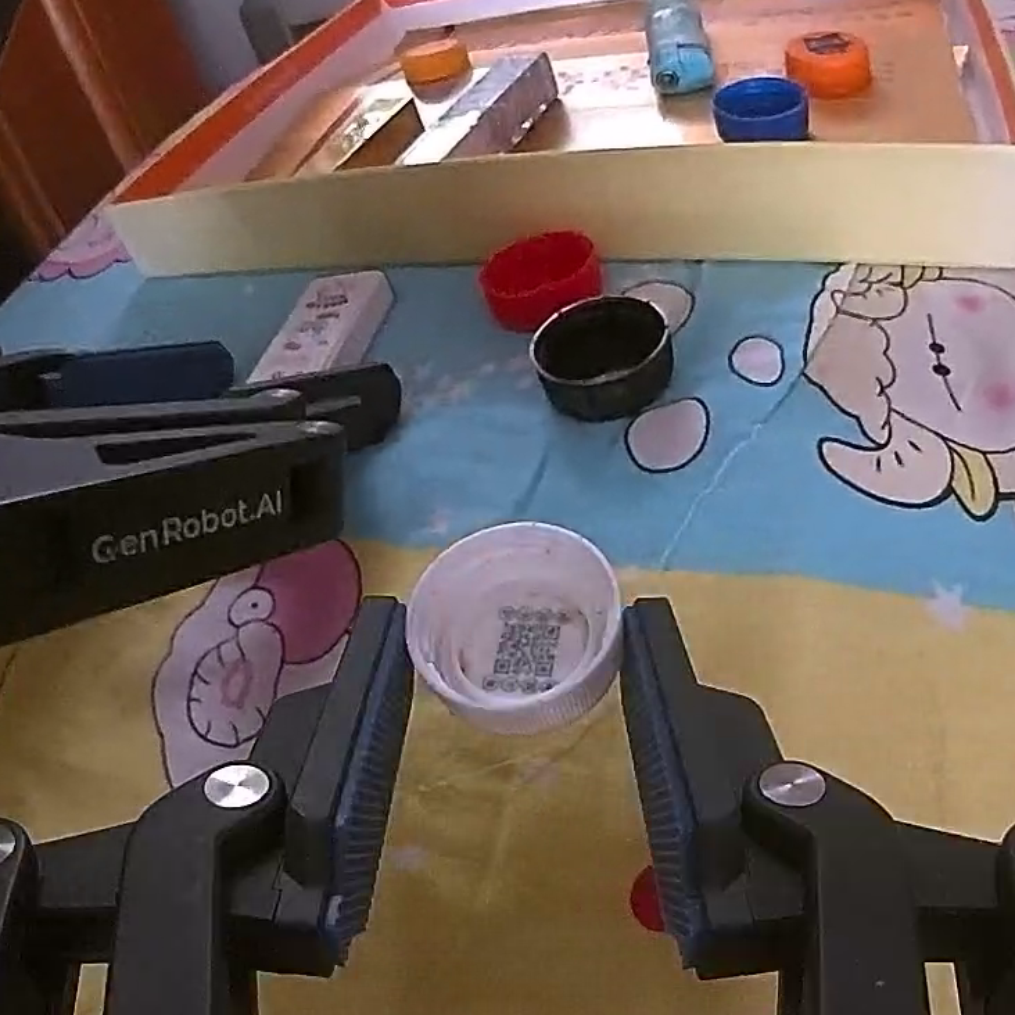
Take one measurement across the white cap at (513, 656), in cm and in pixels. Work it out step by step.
Real size: about 3.1 cm
Edge pixels: (513, 523), (513, 734)
Apparent size = 734 - 523 = 211 px
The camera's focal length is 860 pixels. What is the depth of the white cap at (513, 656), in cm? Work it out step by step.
Distance = focal length * real size / apparent size = 860 * 3.1 / 211 = 12.6 cm
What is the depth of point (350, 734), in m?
0.088
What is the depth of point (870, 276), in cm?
19.5
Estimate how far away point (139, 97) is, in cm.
41.6
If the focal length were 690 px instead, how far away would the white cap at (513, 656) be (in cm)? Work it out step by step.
Distance = focal length * real size / apparent size = 690 * 3.1 / 211 = 10.1 cm
